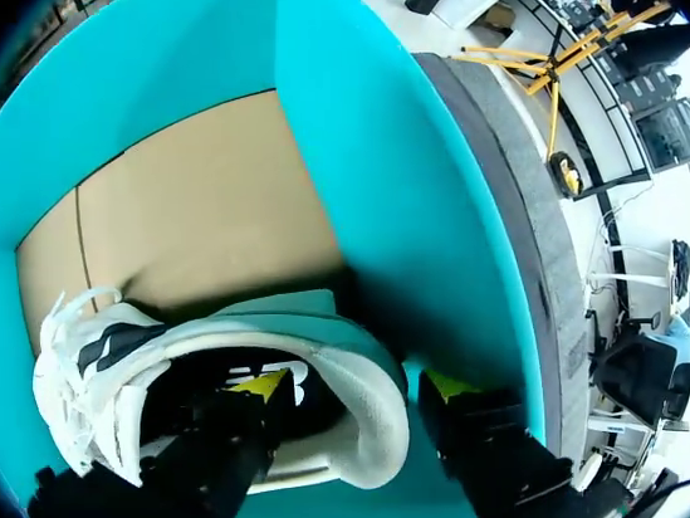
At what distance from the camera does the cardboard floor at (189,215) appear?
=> 165 millimetres
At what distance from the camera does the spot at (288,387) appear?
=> 100 millimetres
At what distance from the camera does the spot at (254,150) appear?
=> 179 millimetres
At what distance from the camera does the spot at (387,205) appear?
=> 101 millimetres
